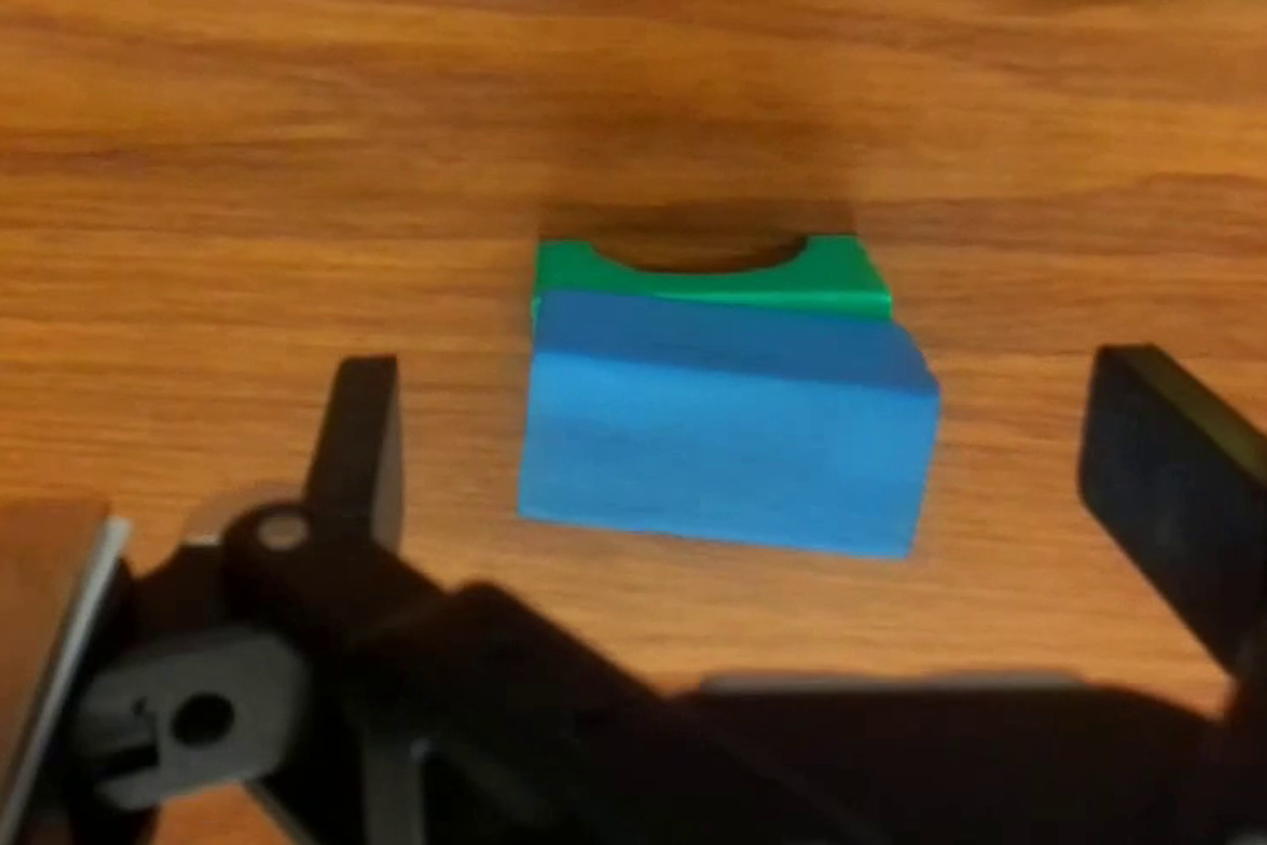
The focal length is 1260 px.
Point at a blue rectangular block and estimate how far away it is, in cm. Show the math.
Position in the image: (730, 426)
Edge pixels: (528, 404), (934, 444)
Size in the image = sqrt((934 - 528)**2 + (444 - 404)**2) = 408 px
Real size ~ 6.0 cm
Distance = focal length * real size / size in the image = 1260 * 6.0 / 408 = 18.5 cm
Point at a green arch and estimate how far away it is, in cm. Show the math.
Position in the image: (840, 273)
Edge pixels: (537, 269), (883, 278)
Size in the image = sqrt((883 - 537)**2 + (278 - 269)**2) = 346 px
Real size ~ 6.1 cm
Distance = focal length * real size / size in the image = 1260 * 6.1 / 346 = 22.2 cm
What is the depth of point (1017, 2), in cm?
22.2
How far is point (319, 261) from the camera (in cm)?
24.8
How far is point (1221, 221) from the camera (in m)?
0.23
